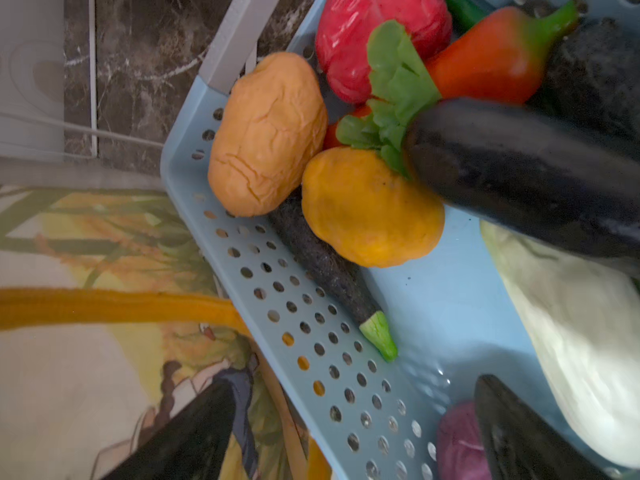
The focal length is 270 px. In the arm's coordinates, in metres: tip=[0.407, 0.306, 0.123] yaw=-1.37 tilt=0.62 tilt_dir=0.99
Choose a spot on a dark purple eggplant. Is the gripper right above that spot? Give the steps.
Dark purple eggplant: pixel (570, 185)
Spot straight below the gripper: (419, 309)
Error right in the picture ~ 0.066 m
Error up in the picture ~ 0.066 m
Picture right, in the arm's axes = (cos(yaw), sin(yaw)) = (cos(-1.37), sin(-1.37)) = (0.199, -0.980)
Picture up, in the arm's axes = (-sin(yaw), cos(yaw)) = (0.980, 0.199)
Move = error right * picture right + error up * picture up = 0.066 * (0.199, -0.980) + 0.066 * (0.980, 0.199) = (0.078, -0.052) m
New position = tip + move = (0.407, 0.306) + (0.078, -0.052) = (0.485, 0.254) m
Length of the move = sqrt(0.078**2 + (-0.052)**2) = 0.094 m
Lined up (within 0.02 m)? 0.094 >= 0.02, so no
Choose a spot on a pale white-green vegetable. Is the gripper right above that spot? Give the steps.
Pale white-green vegetable: pixel (586, 317)
Spot straight below the gripper: (419, 309)
Error right in the picture ~ 0.079 m
Error up in the picture ~ 0.019 m (measured in the arm's xy plane; from this camera angle, the point appears below the landing spot)
Picture right, in the arm's axes = (cos(yaw), sin(yaw)) = (cos(-1.37), sin(-1.37)) = (0.199, -0.980)
Picture up, in the arm's axes = (-sin(yaw), cos(yaw)) = (0.980, 0.199)
Move = error right * picture right + error up * picture up = 0.079 * (0.199, -0.980) + 0.019 * (0.980, 0.199) = (0.034, -0.074) m
New position = tip + move = (0.407, 0.306) + (0.034, -0.074) = (0.441, 0.232) m
Length of the move = sqrt(0.034**2 + (-0.074)**2) = 0.081 m
Lined up (within 0.02 m)? 0.081 >= 0.02, so no
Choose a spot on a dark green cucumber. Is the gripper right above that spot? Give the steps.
Dark green cucumber: pixel (336, 274)
Spot straight below the gripper: (419, 309)
Error right in the picture ~ -0.052 m
Error up in the picture ~ 0.023 m
Picture right, in the arm's axes = (cos(yaw), sin(yaw)) = (cos(-1.37), sin(-1.37)) = (0.199, -0.980)
Picture up, in the arm's axes = (-sin(yaw), cos(yaw)) = (0.980, 0.199)
Move = error right * picture right + error up * picture up = -0.052 * (0.199, -0.980) + 0.023 * (0.980, 0.199) = (0.012, 0.056) m
New position = tip + move = (0.407, 0.306) + (0.012, 0.056) = (0.419, 0.362) m
Length of the move = sqrt(0.012**2 + 0.056**2) = 0.057 m
Lined up (within 0.02 m)? 0.057 >= 0.02, so no
